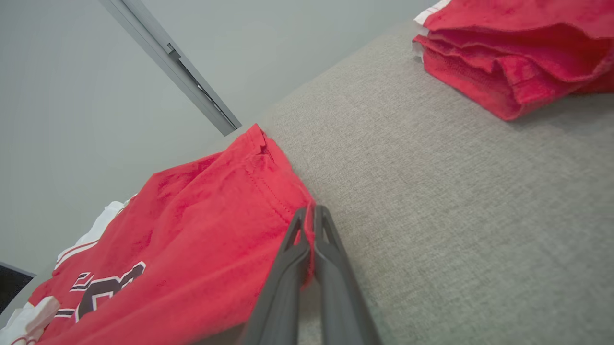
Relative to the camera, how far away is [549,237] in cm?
9.1

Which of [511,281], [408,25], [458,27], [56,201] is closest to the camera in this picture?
[511,281]

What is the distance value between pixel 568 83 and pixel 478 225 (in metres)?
0.086

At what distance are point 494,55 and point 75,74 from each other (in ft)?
2.554

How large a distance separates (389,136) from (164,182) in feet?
0.741

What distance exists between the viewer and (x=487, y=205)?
0.111 meters

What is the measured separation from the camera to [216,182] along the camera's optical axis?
210 mm

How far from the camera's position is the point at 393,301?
0.106 metres

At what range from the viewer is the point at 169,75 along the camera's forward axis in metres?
0.568

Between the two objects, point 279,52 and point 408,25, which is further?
point 279,52

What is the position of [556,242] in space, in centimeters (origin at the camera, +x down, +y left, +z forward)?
(2.0, -9.8, 8.8)

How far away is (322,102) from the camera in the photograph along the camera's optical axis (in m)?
0.262

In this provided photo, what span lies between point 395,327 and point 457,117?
135 mm

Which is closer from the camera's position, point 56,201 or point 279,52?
point 279,52

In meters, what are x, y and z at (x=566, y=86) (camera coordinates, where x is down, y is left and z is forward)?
(-0.052, -0.130, 0.110)

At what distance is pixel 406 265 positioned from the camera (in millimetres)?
112

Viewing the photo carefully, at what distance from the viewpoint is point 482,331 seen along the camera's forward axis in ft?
0.283

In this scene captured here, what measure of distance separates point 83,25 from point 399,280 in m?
0.746

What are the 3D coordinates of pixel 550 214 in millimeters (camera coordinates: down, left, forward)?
(10, -102, 95)

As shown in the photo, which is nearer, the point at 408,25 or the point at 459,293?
the point at 459,293

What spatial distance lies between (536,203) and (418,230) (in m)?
0.050

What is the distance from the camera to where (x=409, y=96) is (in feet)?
0.632

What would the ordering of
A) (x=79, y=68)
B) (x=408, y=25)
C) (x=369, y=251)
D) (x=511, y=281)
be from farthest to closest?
(x=79, y=68)
(x=408, y=25)
(x=369, y=251)
(x=511, y=281)
